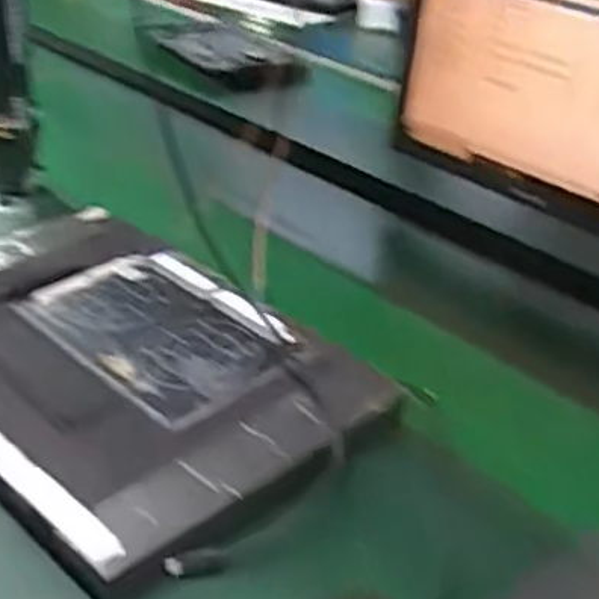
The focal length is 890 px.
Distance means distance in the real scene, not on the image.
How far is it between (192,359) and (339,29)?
111.0cm

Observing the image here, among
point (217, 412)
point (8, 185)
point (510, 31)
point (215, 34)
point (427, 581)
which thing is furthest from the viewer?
point (215, 34)

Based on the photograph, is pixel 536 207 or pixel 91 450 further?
pixel 536 207

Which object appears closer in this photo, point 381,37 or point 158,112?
point 158,112

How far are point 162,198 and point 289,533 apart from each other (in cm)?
66.0

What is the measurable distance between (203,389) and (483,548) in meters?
0.214

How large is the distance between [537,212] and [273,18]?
0.834m

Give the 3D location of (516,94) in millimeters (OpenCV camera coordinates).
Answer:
(196, -184, 815)

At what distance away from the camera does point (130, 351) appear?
0.637m

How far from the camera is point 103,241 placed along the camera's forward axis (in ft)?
2.550

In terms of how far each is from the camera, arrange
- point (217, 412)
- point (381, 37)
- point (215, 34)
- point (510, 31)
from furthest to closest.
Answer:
point (381, 37)
point (215, 34)
point (510, 31)
point (217, 412)

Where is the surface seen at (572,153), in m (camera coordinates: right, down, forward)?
(0.247, -0.131, 0.812)

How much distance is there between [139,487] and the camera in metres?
0.533

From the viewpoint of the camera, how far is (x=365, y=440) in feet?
1.953

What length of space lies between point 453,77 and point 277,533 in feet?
1.622

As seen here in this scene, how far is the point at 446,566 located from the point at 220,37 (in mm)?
1011

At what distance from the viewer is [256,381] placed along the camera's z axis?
623 millimetres

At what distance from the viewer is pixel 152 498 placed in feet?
1.732

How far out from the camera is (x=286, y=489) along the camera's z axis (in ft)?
1.790

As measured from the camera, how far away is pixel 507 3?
0.822 meters

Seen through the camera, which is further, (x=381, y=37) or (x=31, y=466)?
(x=381, y=37)

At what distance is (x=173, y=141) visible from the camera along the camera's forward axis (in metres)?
1.120

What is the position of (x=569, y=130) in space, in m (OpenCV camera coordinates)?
(0.240, -0.149, 0.800)
